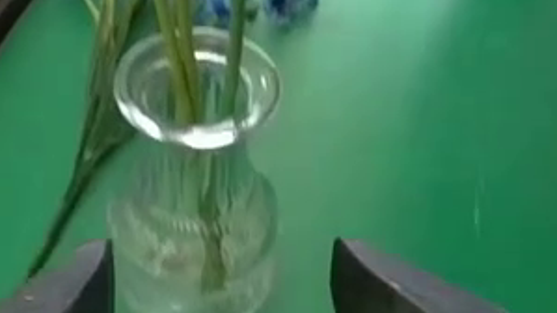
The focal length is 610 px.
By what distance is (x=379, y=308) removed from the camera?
0.295ft

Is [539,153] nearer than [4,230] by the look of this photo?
No

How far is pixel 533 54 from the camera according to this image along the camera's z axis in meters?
0.421

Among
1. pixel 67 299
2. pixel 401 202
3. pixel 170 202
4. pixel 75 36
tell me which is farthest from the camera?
pixel 75 36

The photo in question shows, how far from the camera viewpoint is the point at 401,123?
1.205 ft

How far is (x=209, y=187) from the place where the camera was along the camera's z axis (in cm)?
20.1

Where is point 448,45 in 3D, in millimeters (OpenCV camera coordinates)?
(107, -72, 418)

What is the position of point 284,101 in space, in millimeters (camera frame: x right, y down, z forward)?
(2, -33, 368)

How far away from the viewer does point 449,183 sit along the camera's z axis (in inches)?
13.55

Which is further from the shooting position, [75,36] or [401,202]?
[75,36]

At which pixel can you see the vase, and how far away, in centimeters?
(198,196), 20.2 centimeters

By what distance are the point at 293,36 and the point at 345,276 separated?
320 millimetres

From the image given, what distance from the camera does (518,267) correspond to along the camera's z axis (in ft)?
1.037

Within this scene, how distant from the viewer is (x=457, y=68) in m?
0.404

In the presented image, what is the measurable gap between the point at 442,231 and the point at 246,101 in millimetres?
177

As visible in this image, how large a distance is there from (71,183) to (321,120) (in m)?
0.148

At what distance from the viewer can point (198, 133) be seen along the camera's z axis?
0.173 meters

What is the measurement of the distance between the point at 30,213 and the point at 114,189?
45 mm
